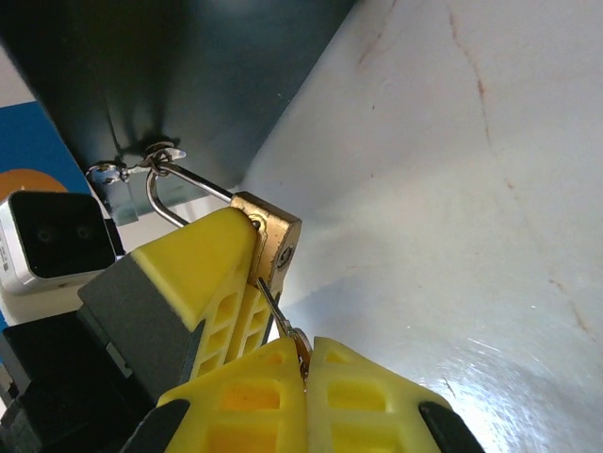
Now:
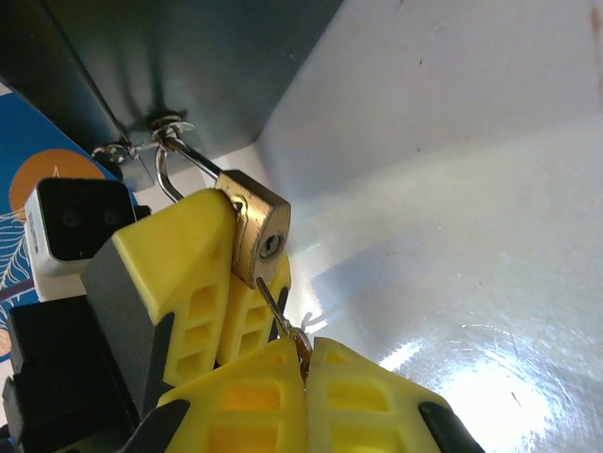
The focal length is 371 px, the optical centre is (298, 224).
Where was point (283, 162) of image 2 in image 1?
[258, 188]
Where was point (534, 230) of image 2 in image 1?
[455, 238]
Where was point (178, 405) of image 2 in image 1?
on the gripper
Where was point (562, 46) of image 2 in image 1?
[464, 103]
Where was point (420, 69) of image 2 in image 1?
[373, 112]
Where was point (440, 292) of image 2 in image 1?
[390, 298]
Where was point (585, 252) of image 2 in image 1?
[488, 252]
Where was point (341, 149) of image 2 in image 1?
[310, 175]
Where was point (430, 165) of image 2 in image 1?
[381, 188]
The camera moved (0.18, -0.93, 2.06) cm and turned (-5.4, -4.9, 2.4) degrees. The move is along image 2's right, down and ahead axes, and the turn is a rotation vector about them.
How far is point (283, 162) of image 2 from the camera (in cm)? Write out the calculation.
Same point in image 1: (258, 188)
Lens distortion: small
Corrected for the turn = (258, 188) rotated by (5.4, 4.9, -2.4) degrees = (287, 154)
Shift in y = 154 - 162 = -8 px, too small to triangulate
Estimated depth ≈ 22.1 cm
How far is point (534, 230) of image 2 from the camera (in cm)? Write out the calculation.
Same point in image 1: (455, 238)
Lens distortion: small
Corrected for the turn = (455, 238) rotated by (5.4, 4.9, -2.4) degrees = (494, 195)
Shift in x = 494 - 534 = -40 px
Pixels from centre = 494 - 298 = 196 px
Depth = (focal length · move right - pixels from centre · move ahead) / shift = (371 · 0.18 - 196 · 2.06) / (-40) = (66.78 - 403.76) / (-40) = -336.98 / (-40) = 8.4 cm
